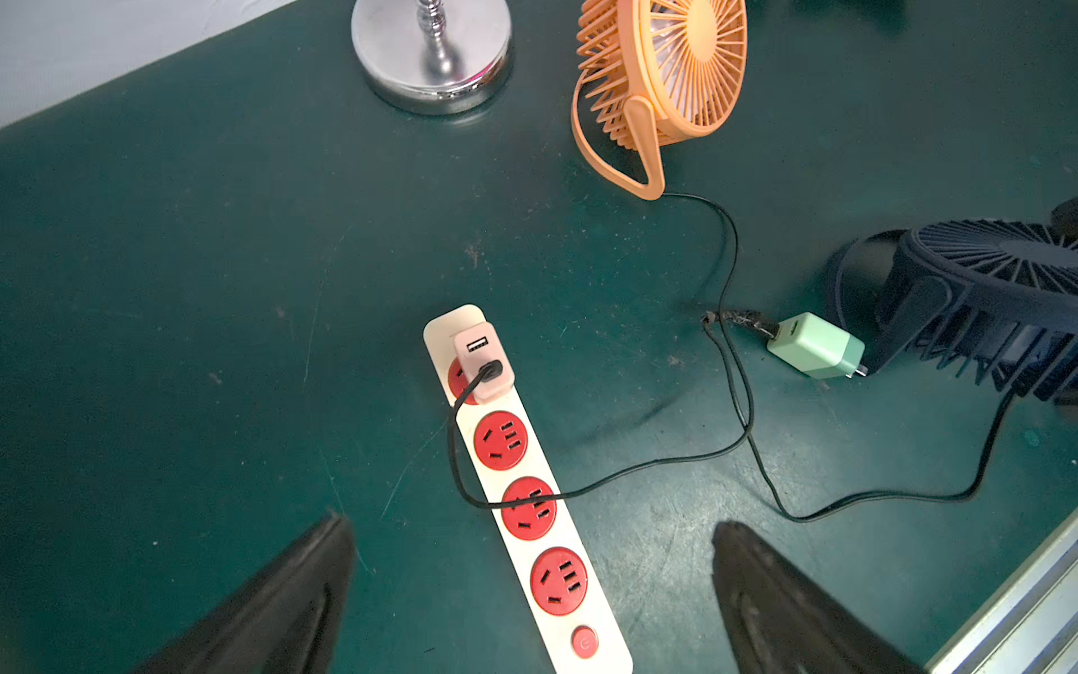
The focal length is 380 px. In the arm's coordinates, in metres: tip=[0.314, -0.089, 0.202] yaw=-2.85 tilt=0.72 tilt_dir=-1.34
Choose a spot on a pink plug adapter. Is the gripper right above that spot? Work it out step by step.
Pink plug adapter: at (477, 345)
Going straight down, the gripper lands at: (521, 473)
Error right in the image: about -0.027 m
Error up in the image: about 0.071 m
Image right, in the arm's axes = (cos(yaw), sin(yaw)) = (cos(-2.85), sin(-2.85)) = (-0.958, -0.287)
Image up, in the arm's axes = (-sin(yaw), cos(yaw)) = (0.287, -0.958)
Move = error right * image right + error up * image up = -0.027 * (-0.958, -0.287) + 0.071 * (0.287, -0.958) = (0.046, -0.060) m
Goal = tip + move = (0.314, -0.089) + (0.046, -0.060) = (0.360, -0.149) m
Distance to move = sqrt(0.046^2 + (-0.060)^2) = 0.076 m
Lined up (within 0.02 m)? 0.076 >= 0.02, so no
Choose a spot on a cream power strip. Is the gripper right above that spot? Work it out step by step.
Cream power strip: at (556, 572)
Going straight down, the gripper lands at: (521, 473)
Error right in the image: about 0.022 m
Error up in the image: about -0.055 m
Image right, in the arm's axes = (cos(yaw), sin(yaw)) = (cos(-2.85), sin(-2.85)) = (-0.958, -0.287)
Image up, in the arm's axes = (-sin(yaw), cos(yaw)) = (0.287, -0.958)
Move = error right * image right + error up * image up = 0.022 * (-0.958, -0.287) + (-0.055) * (0.287, -0.958) = (-0.037, 0.046) m
Goal = tip + move = (0.314, -0.089) + (-0.037, 0.046) = (0.277, -0.043) m
Distance to move = sqrt((-0.037)^2 + 0.046^2) = 0.059 m
Lined up (within 0.02 m)? 0.059 >= 0.02, so no
